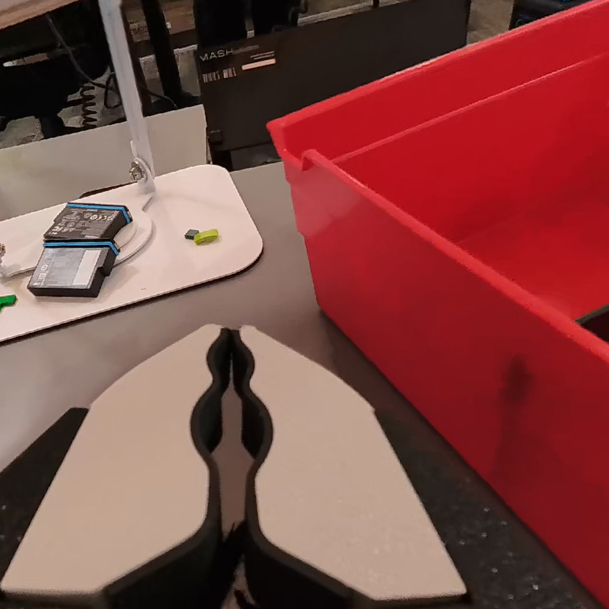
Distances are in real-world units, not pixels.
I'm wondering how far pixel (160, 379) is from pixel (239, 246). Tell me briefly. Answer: Just about 9.6 in.
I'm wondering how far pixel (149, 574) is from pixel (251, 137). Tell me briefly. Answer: Just about 19.6 in.
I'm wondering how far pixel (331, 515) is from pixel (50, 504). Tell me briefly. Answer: Just about 1.7 in.
